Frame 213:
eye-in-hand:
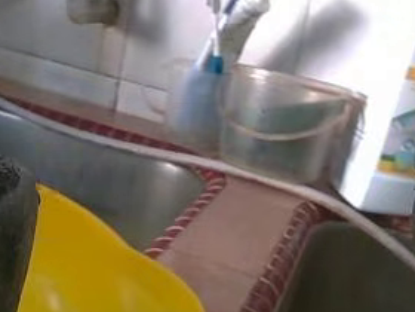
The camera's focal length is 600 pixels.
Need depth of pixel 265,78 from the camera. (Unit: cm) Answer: 49.6
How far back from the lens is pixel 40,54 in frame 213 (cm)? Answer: 69.0
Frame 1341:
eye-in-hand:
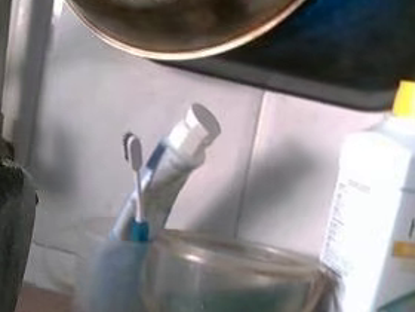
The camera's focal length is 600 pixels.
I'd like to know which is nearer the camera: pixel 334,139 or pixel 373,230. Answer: pixel 373,230
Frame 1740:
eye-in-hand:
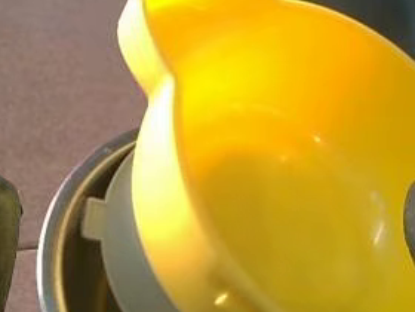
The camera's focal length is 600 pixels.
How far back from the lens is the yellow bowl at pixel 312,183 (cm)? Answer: 19.5
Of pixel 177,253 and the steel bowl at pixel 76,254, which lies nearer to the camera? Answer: pixel 177,253
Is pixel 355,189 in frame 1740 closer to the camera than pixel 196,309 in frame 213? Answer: yes
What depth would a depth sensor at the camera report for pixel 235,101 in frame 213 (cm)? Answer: 51.4
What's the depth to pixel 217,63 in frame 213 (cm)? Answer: 56.3
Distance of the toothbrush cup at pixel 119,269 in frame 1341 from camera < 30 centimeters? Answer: no
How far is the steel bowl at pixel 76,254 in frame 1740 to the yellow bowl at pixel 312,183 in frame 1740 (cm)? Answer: 7.8
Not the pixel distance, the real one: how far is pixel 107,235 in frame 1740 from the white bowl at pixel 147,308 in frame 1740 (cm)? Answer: 2.7
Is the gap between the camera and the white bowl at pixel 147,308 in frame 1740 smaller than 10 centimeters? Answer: no
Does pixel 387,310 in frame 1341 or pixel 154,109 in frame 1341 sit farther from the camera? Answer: pixel 154,109 in frame 1341
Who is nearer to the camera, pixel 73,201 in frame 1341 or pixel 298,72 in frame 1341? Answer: pixel 298,72 in frame 1341
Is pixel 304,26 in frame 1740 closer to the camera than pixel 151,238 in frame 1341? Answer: yes
